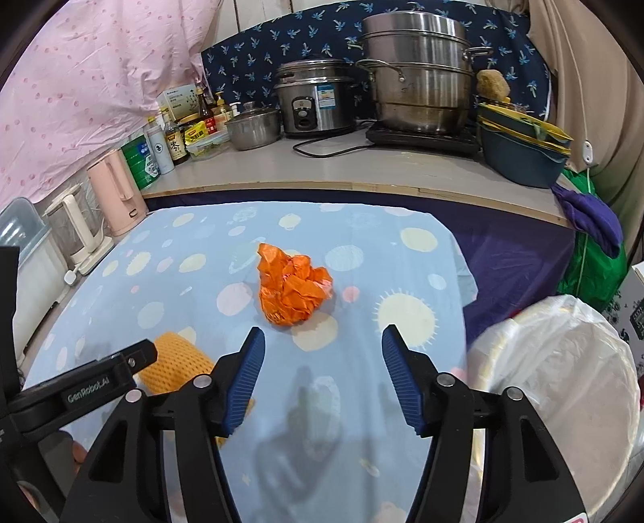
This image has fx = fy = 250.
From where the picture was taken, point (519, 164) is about 346 mm away.
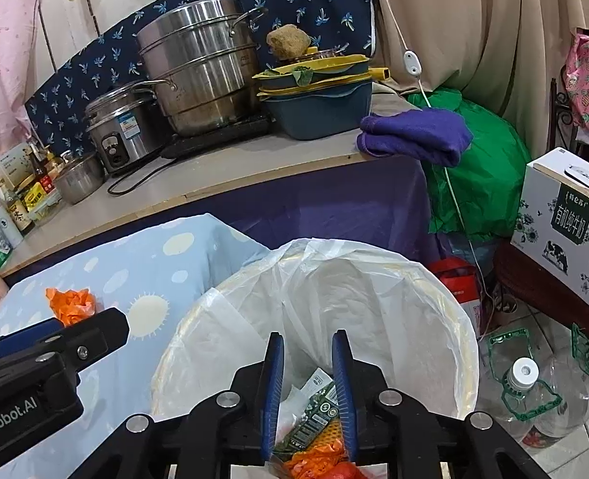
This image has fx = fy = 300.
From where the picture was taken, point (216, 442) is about 57 mm away.
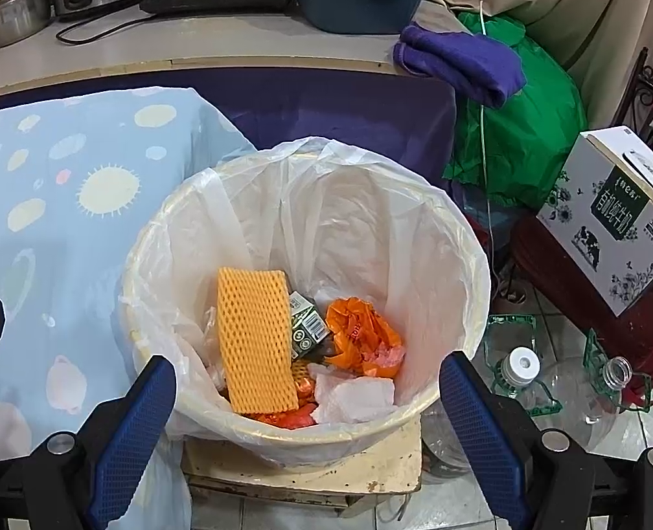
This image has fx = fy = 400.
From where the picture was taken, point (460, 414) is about 99 mm away.
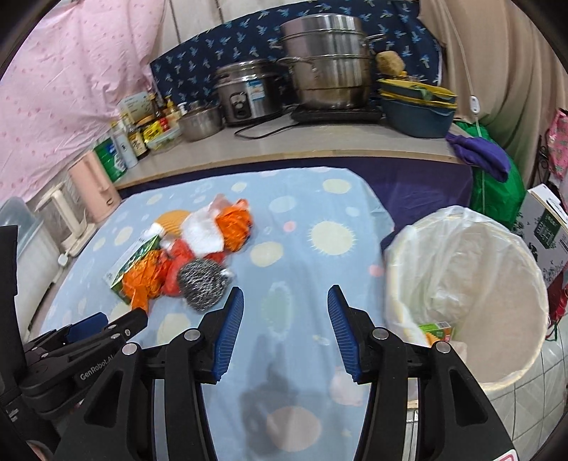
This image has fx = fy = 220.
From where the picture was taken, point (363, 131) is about 513 mm away.
